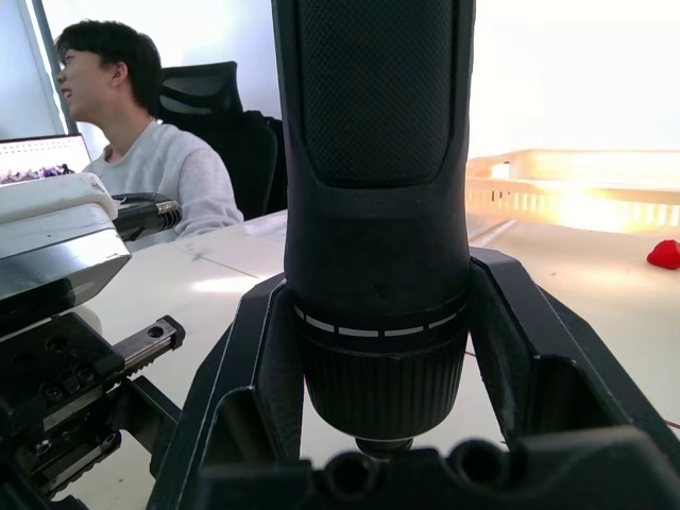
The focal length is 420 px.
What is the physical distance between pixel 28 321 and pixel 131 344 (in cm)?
4.0

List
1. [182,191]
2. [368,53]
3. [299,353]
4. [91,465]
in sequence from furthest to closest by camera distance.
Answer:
[182,191], [91,465], [299,353], [368,53]

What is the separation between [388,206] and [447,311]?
0.080ft

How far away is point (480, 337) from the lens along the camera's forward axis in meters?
0.081

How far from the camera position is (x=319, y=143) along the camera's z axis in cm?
6.8

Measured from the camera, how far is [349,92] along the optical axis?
2.50 inches

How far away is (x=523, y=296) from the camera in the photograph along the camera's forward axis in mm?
70

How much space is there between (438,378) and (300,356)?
0.029 metres

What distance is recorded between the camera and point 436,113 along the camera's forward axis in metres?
0.066

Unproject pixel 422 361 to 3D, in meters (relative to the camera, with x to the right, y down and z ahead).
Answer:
(0.016, 0.021, 0.080)

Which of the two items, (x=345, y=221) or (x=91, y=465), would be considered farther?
(x=91, y=465)

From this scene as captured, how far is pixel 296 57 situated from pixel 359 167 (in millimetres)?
20

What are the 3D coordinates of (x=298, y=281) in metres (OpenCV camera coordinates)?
(-0.008, 0.005, 0.080)

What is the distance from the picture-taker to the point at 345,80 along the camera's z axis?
0.207 feet

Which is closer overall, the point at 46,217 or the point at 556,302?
the point at 556,302

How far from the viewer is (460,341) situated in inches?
3.36

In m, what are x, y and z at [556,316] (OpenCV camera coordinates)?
(0.034, 0.010, 0.065)

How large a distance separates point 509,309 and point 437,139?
0.030 m

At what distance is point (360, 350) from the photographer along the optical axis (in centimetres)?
7.8

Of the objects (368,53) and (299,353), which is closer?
(368,53)

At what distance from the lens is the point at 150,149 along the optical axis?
89.6cm

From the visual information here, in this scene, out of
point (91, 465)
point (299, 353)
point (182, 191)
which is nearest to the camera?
point (299, 353)
